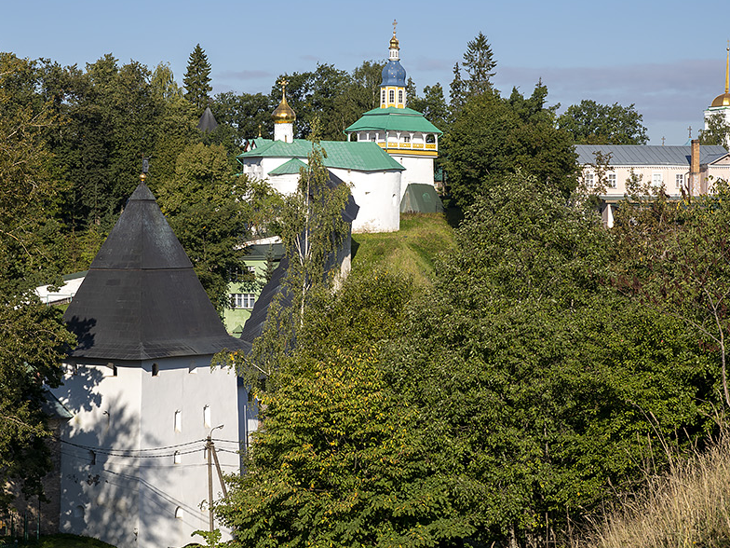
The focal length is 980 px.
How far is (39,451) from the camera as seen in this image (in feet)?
97.3

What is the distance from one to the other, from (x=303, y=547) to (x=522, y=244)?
15160mm

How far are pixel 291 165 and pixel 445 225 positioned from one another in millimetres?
13327

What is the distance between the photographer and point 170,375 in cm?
3373

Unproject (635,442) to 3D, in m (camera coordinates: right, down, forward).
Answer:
(6.22, 3.86, 22.75)

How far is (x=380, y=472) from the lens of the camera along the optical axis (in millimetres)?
19405

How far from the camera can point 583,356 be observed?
23739 millimetres

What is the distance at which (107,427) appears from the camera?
109ft

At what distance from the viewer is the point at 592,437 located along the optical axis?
22.7 meters

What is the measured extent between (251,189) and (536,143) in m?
22.2

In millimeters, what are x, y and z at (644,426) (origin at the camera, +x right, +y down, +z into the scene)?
(6396, 3472, 22615)

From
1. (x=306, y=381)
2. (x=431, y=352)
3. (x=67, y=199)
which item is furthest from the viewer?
(x=67, y=199)

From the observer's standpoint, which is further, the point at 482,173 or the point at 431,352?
the point at 482,173

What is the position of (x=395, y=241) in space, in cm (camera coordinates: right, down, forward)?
(221, -237, 7145)

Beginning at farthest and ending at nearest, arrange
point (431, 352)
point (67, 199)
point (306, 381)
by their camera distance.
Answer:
point (67, 199) → point (431, 352) → point (306, 381)

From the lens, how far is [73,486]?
33549 mm

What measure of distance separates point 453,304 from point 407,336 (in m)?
1.53

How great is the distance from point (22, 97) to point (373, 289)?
38.0m

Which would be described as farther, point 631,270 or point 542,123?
point 542,123

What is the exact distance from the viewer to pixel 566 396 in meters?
22.6

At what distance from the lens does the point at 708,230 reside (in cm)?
2924

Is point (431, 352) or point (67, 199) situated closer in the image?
point (431, 352)

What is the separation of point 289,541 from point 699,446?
11051mm
